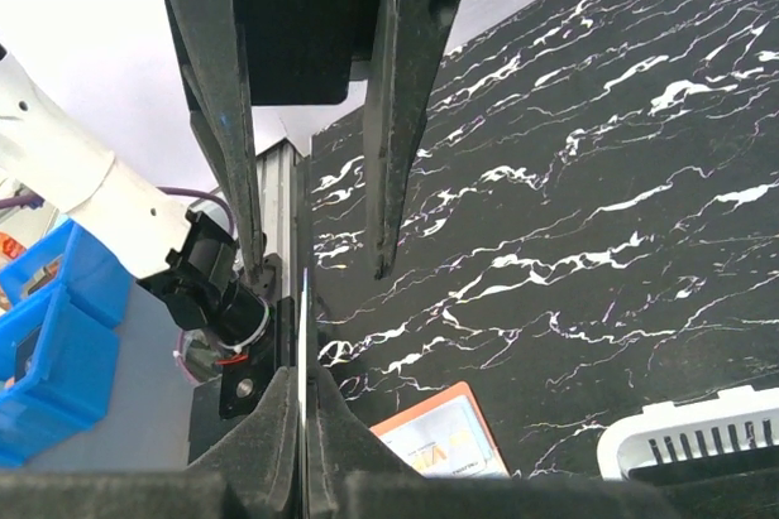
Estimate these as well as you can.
Were the white basket at [746, 419] exchanged with an item placed at the very middle of the picture, in which direction, left or right, would the item be carried?
=> right
If the gripper pushed the orange-gold card at [438, 435] sideways away from itself, which way would the orange-gold card at [438, 435] slide, left or right, from the camera's view?
=> right
